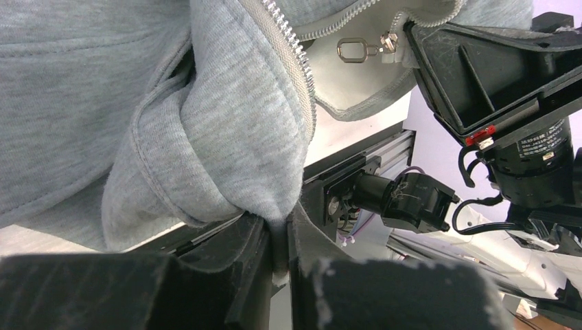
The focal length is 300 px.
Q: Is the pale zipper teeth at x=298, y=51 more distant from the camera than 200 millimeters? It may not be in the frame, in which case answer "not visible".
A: No.
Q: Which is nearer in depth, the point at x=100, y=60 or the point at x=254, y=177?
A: The point at x=254, y=177.
